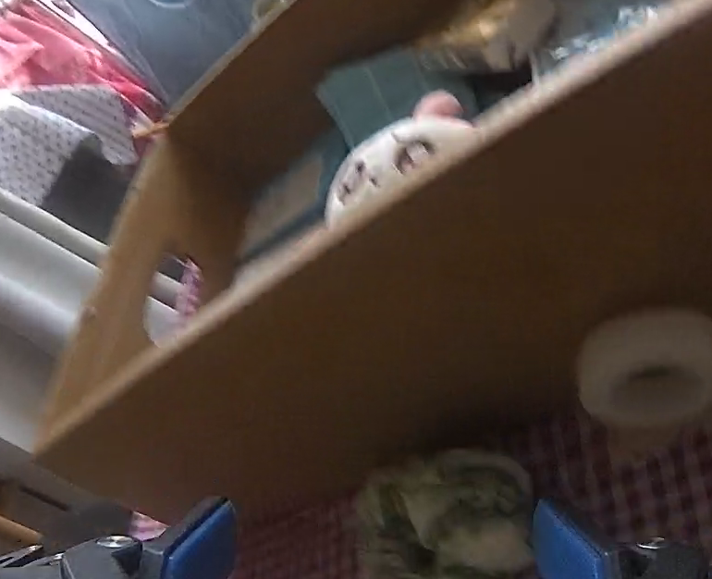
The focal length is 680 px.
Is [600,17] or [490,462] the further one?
[600,17]

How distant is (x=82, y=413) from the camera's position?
10.63 inches

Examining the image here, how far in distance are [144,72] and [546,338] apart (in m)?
2.08

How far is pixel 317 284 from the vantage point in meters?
0.19

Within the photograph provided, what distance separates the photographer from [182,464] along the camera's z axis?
28.9 centimetres

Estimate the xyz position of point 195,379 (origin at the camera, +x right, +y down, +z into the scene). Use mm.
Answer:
(-56, 31, 237)

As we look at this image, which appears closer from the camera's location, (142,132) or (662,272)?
(662,272)

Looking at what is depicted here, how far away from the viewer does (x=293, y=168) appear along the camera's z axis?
47.8 centimetres

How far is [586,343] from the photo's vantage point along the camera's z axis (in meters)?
0.19

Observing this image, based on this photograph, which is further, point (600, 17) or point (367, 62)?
point (367, 62)

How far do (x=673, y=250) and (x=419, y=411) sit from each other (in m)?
0.11

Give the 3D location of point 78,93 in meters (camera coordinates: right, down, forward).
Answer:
(-0.696, -0.499, 1.594)

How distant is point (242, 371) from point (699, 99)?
0.536 ft

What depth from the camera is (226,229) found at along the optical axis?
0.48 m

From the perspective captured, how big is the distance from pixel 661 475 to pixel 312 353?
0.386 ft

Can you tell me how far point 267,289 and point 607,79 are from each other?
4.33 inches

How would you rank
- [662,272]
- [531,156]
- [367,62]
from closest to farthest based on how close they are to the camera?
[531,156] → [662,272] → [367,62]

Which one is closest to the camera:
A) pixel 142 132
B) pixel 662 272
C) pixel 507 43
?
pixel 662 272

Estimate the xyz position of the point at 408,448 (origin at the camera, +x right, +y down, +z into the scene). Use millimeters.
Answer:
(20, 60, 259)

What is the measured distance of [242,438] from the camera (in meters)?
0.26

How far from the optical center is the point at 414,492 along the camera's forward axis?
22.2 centimetres

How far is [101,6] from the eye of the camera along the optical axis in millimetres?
1848
